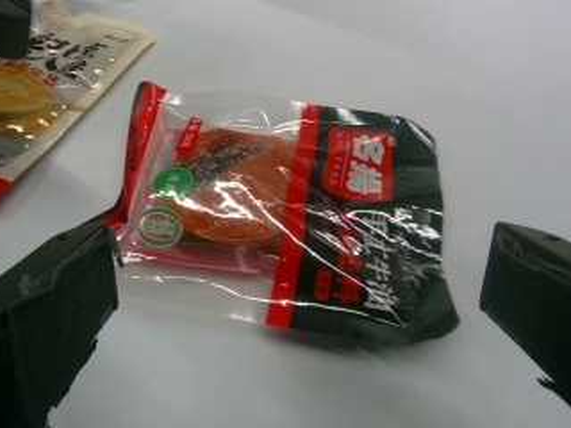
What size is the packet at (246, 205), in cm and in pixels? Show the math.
True size ≈ 13.5 cm
Edges: (124, 185), (439, 238)
Size in pixels = √((439 - 124)² + (238 - 185)²) = 319 px
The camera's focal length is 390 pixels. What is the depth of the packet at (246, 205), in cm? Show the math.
Distance = focal length × true size / size in pixels = 390 × 13.5 / 319 = 16.5 cm
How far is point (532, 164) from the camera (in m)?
0.187
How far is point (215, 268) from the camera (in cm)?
15.6
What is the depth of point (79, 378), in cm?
14.4
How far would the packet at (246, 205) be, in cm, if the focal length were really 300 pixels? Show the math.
Distance = focal length × true size / size in pixels = 300 × 13.5 / 319 = 12.7 cm
